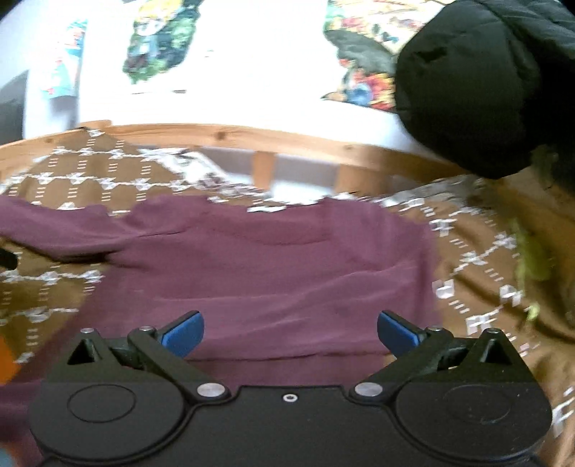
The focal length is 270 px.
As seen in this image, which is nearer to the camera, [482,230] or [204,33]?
[482,230]

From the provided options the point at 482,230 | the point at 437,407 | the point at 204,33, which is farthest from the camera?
the point at 204,33

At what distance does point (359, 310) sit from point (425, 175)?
42.3cm

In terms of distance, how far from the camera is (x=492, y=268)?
270 millimetres

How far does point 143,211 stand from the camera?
15.97 inches

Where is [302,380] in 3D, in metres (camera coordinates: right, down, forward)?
(0.008, 0.110, 0.203)

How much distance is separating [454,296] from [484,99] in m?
0.250

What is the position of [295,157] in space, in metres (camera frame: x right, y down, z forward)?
(0.009, -0.206, 0.592)

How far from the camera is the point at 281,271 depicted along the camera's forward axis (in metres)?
0.344

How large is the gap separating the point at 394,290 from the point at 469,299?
10.1cm

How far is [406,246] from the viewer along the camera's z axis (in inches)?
13.18

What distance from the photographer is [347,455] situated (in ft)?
0.119

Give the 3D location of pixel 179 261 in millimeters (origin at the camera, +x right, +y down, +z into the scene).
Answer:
(-154, 19, 344)

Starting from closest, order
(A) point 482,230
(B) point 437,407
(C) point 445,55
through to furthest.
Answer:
(B) point 437,407 → (C) point 445,55 → (A) point 482,230

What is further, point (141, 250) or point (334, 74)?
point (334, 74)

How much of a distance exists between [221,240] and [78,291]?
0.731 feet

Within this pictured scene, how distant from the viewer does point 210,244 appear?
0.369 metres

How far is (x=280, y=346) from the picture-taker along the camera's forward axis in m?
0.240

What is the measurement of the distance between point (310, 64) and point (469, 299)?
592 mm

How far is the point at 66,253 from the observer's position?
28.6cm

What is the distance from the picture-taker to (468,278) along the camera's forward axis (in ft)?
0.899

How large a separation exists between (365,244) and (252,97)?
0.472m
